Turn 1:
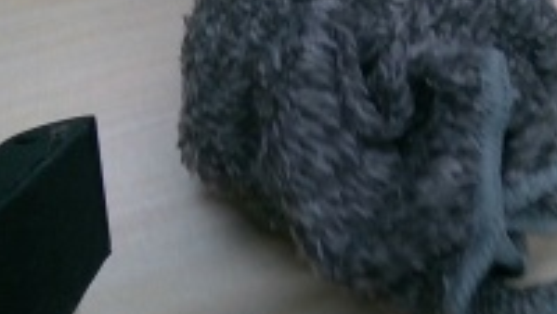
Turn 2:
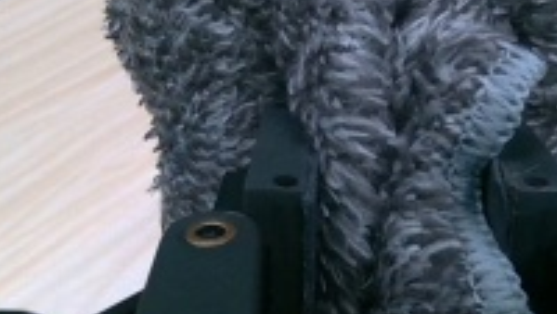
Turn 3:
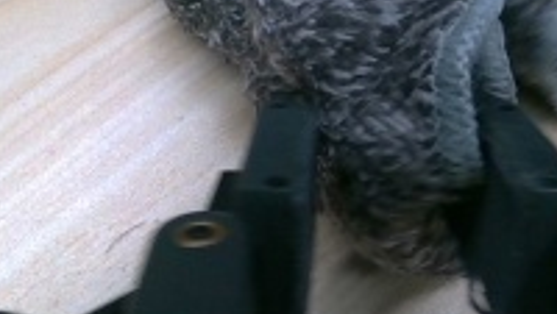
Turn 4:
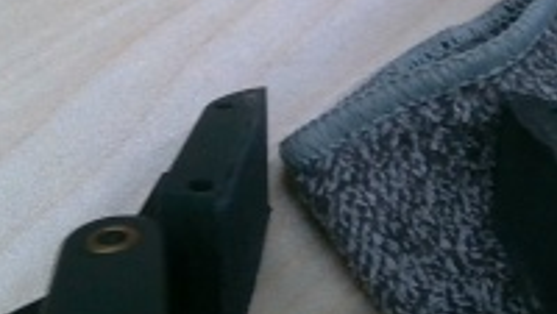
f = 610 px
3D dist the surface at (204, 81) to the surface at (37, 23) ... 3.7 centimetres
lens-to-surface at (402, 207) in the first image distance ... 11.8 centimetres
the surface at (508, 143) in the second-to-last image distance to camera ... 8.2 centimetres
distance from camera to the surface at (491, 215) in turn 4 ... 9.2 centimetres
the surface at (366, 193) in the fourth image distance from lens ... 9.4 centimetres
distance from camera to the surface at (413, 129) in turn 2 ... 8.2 centimetres
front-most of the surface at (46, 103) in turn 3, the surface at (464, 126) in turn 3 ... the surface at (464, 126) in turn 3
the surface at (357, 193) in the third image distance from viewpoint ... 9.4 centimetres
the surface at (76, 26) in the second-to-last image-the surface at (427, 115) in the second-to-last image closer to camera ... the surface at (427, 115) in the second-to-last image
